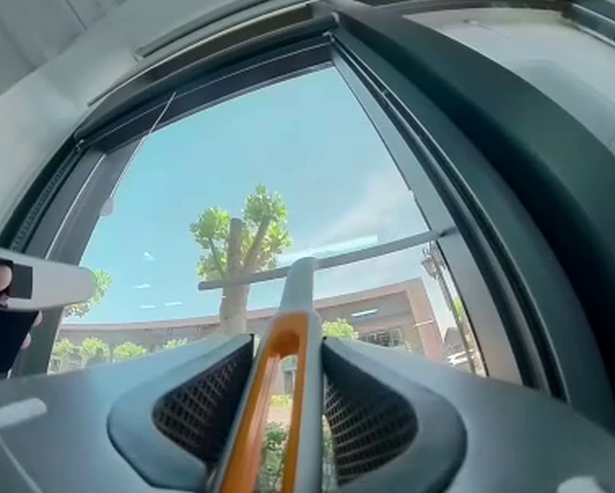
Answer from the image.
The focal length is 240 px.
(1) what is distance of point 401,33 to the camera
(Unit: centimetres)
Solution: Roughly 26.0 centimeters from the viewpoint.
(2) Determine whether point 456,33 or point 313,64 is closer to the camera.
Solution: Point 313,64 is nearer.
(3) What's the distance to point 459,199 from the camera position, in centimetres?
Solution: That's 17.1 centimeters.
(4) How far off is point 503,80 from point 456,33, in centimetres?
Solution: About 126.1 centimeters.
(5) how far between point 459,199 and point 401,33
(Unit: centimetres)
Solution: Close to 27.8 centimeters.
